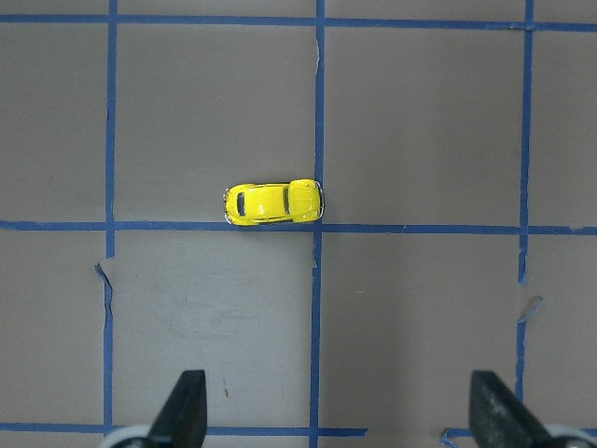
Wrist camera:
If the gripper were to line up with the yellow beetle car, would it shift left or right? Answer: left
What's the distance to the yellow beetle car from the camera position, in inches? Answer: 18.3 inches
